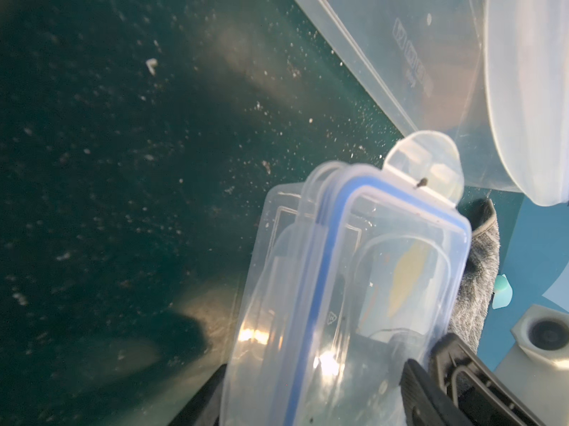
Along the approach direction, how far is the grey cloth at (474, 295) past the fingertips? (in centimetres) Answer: 15.4 cm
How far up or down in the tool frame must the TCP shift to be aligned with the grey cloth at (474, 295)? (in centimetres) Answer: 9.8 cm down
